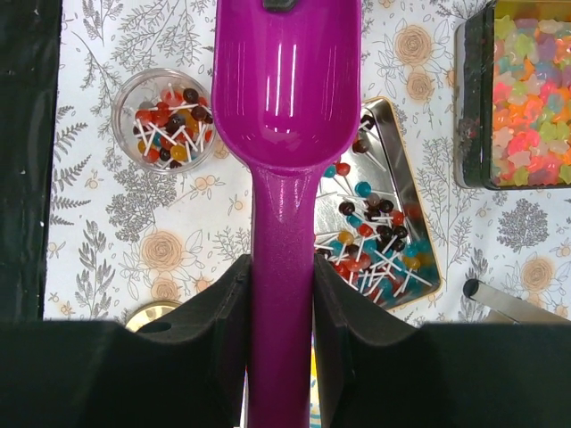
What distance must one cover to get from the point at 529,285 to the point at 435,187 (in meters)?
0.162

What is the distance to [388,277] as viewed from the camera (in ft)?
1.173

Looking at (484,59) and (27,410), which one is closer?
(27,410)

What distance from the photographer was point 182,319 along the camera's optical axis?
80mm

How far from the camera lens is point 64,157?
1.078 ft

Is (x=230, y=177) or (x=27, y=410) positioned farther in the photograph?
(x=230, y=177)

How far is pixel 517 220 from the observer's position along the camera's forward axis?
0.384 m

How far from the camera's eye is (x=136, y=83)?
0.974ft

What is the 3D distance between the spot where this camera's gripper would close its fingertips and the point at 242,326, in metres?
0.053

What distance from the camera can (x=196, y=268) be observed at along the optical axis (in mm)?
353

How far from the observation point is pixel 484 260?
38.5 cm

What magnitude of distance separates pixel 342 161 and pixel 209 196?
0.137 meters

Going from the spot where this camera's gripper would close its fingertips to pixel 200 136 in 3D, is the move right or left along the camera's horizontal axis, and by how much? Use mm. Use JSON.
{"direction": "left", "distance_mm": 76}

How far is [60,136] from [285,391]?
0.327 metres

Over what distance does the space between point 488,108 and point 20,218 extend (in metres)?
0.447

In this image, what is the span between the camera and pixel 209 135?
1.056 ft

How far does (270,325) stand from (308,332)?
1.4cm

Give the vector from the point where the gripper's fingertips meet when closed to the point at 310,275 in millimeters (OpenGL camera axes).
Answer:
(10, -1, 27)

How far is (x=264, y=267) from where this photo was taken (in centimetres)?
11.9

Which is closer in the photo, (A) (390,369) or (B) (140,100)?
(A) (390,369)

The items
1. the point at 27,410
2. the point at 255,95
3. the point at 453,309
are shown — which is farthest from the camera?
the point at 453,309

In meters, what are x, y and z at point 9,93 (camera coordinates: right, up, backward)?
(-0.254, 0.115, -0.318)

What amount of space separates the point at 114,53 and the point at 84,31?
0.106 ft

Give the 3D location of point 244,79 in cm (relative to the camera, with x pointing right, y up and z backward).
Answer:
(-1.8, 6.0, -15.2)

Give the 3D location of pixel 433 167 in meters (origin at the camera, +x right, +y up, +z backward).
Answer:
(0.155, 0.054, -0.368)

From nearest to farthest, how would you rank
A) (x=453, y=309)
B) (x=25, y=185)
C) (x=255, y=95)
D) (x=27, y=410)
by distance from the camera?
(x=27, y=410) < (x=255, y=95) < (x=25, y=185) < (x=453, y=309)

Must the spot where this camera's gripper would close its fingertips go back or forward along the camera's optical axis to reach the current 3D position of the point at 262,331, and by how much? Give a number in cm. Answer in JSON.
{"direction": "back", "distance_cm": 3.2}
